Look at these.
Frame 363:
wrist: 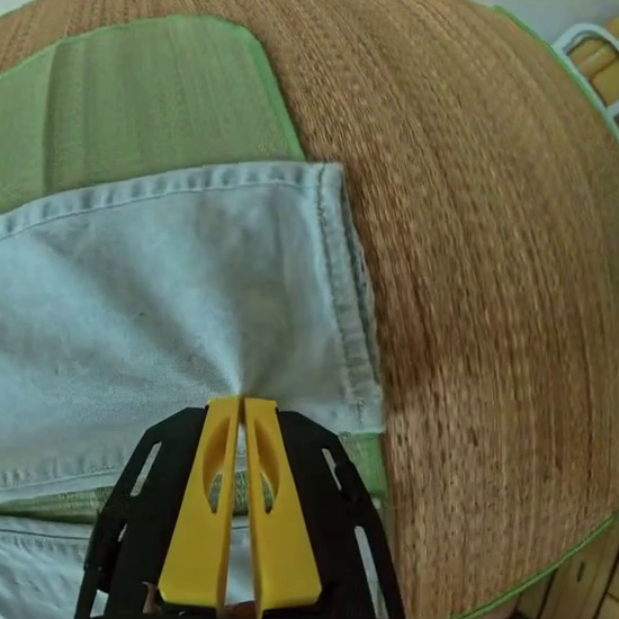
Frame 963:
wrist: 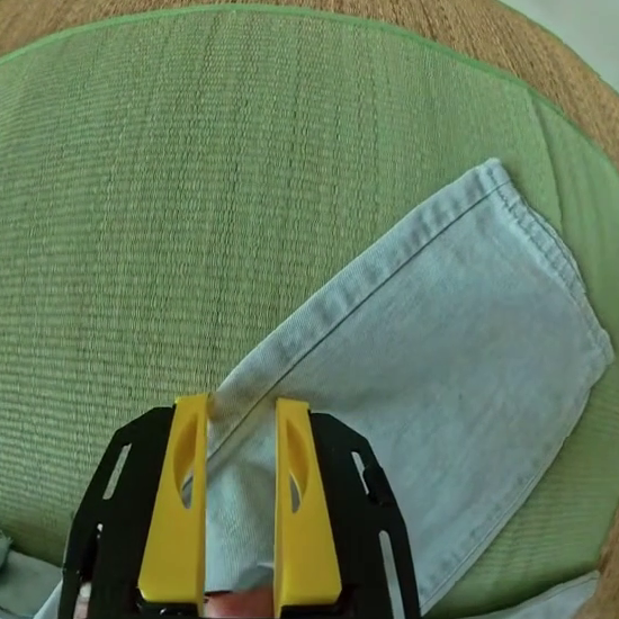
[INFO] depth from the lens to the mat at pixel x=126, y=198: 16.4 cm.
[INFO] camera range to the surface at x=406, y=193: 20.9 cm.
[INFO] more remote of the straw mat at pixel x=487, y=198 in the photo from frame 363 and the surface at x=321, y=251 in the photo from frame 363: The straw mat at pixel x=487, y=198 in the photo from frame 363.
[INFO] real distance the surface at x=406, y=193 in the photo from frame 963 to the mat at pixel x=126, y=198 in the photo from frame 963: 17.3 cm.
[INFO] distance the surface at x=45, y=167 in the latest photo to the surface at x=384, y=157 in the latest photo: 23.1 cm.
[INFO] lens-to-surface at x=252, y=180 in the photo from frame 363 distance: 26.0 cm.
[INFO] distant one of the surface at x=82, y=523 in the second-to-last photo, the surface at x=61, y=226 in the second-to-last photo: The surface at x=61, y=226 in the second-to-last photo.
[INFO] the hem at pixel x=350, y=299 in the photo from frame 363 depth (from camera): 25.3 cm.
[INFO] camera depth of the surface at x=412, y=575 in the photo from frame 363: 21.3 cm.
